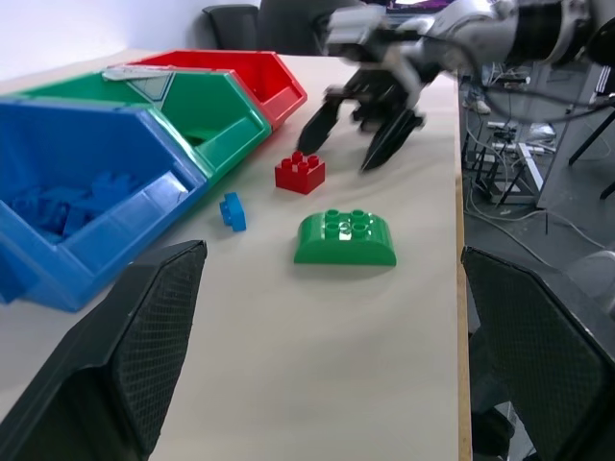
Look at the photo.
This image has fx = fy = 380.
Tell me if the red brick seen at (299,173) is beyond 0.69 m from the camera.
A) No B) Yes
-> A
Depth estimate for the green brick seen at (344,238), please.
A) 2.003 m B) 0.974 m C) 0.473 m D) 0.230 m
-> D
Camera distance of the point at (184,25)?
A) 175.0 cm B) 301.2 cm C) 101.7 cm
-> C
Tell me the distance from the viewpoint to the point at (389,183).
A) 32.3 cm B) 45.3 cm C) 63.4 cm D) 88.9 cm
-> A
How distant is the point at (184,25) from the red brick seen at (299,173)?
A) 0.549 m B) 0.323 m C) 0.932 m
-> C
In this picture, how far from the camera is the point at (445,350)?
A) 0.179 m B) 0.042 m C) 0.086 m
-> A
